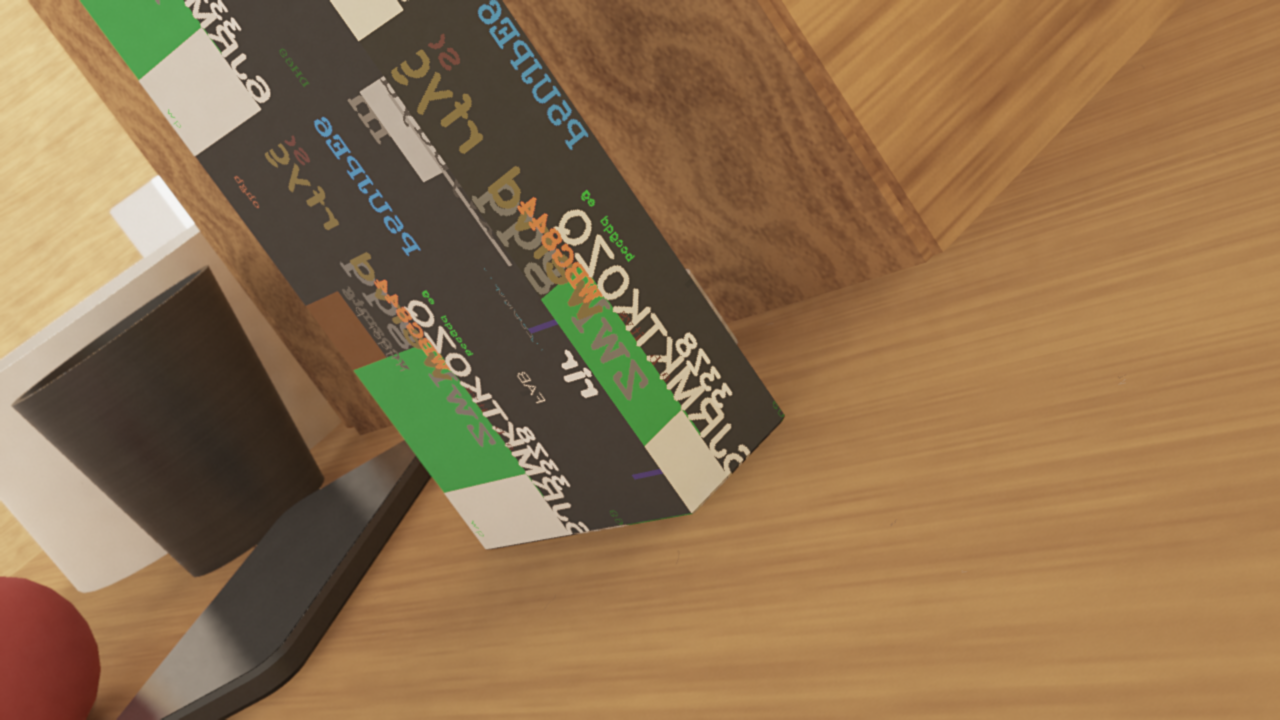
distance the cup seen at (179, 426) to the phone seen at (283, 595) = 5 in.
point (306, 154) distance from viewpoint = 16 in.
point (373, 412) observed depth = 27 in.
the phone seen at (283, 595) depth value = 20 in.
viewer distance to point (757, 86) = 18 in.
real distance point (940, 62) to point (577, 215) = 5 in.
